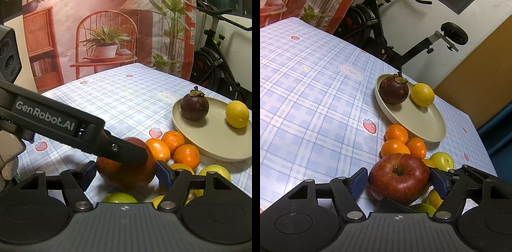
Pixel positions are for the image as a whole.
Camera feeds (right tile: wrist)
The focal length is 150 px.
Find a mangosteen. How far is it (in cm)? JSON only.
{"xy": [394, 91], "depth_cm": 26.4}
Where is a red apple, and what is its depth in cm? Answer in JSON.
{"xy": [399, 180], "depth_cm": 11.9}
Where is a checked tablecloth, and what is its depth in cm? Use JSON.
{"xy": [301, 99], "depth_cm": 15.8}
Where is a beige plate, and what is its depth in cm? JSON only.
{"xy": [422, 124], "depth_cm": 30.3}
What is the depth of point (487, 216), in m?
0.05
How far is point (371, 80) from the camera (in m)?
0.30
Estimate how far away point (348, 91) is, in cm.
22.7
